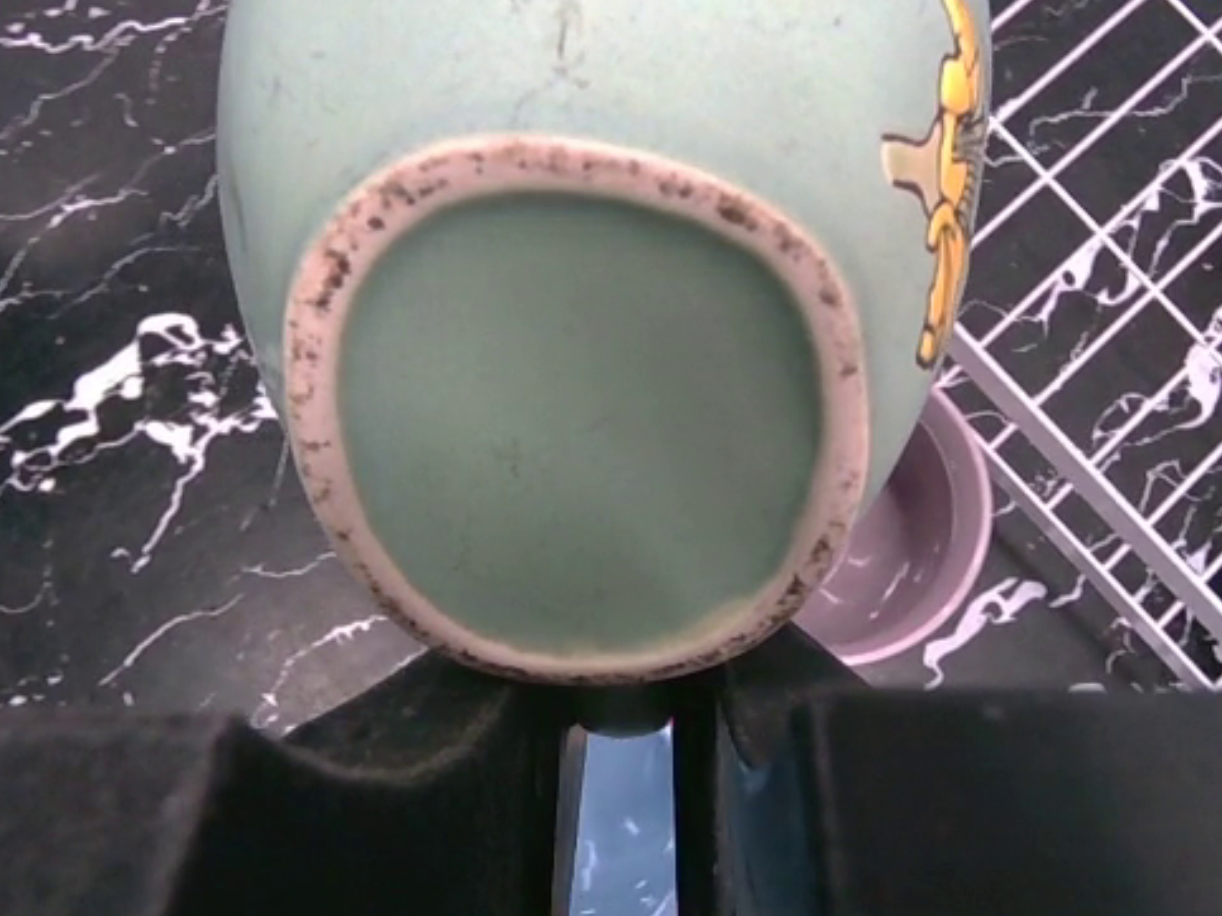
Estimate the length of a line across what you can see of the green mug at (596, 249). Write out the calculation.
True size: about 6.2 cm
Edges: (228, 249), (967, 249)
Apparent size = 967 - 228 = 739 px
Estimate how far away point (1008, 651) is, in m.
0.357
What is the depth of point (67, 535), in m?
0.340
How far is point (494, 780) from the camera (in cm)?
6.1
